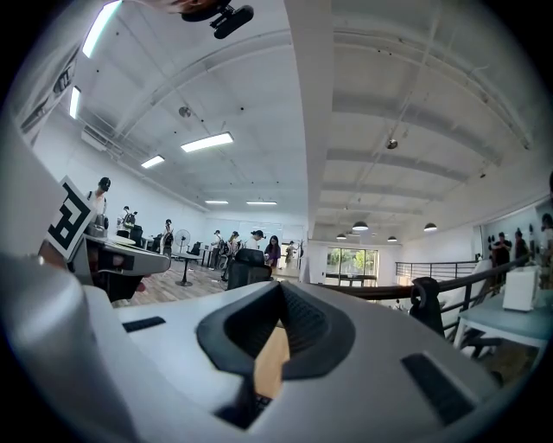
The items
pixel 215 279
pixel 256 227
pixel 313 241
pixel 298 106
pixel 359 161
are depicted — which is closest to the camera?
pixel 298 106

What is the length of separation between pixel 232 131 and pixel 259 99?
1060 millimetres

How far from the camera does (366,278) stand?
5.415 metres

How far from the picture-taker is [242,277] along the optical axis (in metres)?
1.367

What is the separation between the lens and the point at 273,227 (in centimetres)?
562.8

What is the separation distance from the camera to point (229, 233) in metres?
5.749

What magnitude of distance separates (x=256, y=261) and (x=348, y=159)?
10.474ft

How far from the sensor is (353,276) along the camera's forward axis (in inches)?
218.30

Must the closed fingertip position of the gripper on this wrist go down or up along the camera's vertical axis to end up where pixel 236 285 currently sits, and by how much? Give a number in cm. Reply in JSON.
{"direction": "down", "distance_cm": 71.1}

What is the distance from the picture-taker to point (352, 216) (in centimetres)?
580.9

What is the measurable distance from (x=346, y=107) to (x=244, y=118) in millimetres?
2003

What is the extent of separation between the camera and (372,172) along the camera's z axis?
329.1 cm

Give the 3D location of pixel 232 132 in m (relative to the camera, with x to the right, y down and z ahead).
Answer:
(-1.123, -2.035, 2.683)

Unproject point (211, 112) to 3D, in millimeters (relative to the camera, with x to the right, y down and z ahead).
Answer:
(-1454, -2227, 2117)

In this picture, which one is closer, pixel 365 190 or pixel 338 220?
pixel 365 190

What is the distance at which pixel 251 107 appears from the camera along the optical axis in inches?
80.96

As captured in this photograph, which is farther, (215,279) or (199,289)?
(215,279)

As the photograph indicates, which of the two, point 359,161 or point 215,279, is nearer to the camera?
point 359,161

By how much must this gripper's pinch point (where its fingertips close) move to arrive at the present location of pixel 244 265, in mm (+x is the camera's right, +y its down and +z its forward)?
(-406, 495, 1318)

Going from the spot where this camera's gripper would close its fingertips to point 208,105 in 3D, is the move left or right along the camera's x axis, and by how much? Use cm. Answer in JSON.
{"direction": "left", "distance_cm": 142.8}

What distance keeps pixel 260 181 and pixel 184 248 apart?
4.604 m

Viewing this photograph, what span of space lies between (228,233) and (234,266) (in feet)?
15.507

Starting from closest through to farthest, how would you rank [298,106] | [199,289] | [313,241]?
[298,106] → [199,289] → [313,241]

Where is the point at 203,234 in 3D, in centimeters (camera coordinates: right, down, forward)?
(-377.7, 84.4, 585.7)

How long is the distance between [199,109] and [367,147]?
3.899 meters

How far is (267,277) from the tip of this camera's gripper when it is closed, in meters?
1.451

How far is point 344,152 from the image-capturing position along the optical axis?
9.647ft
